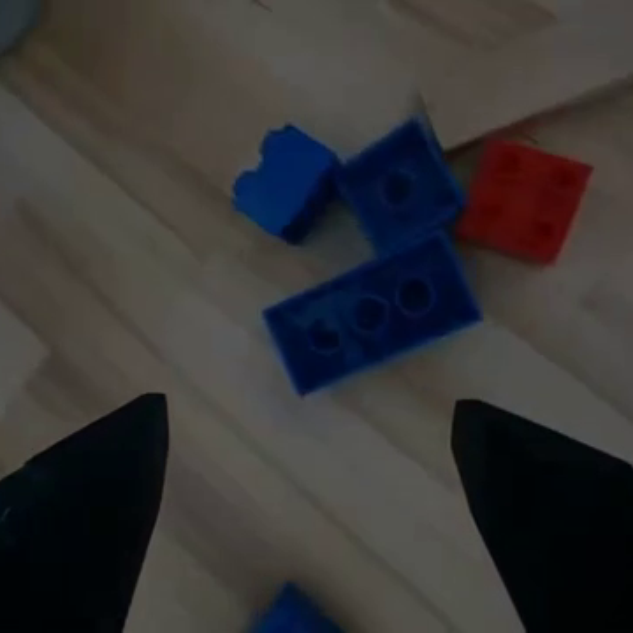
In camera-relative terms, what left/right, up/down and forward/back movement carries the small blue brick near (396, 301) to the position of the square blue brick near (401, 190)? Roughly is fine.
right: 0 cm; up: 4 cm; forward: 0 cm
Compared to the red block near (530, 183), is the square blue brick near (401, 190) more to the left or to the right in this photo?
left
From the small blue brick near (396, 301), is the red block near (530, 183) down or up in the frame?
up
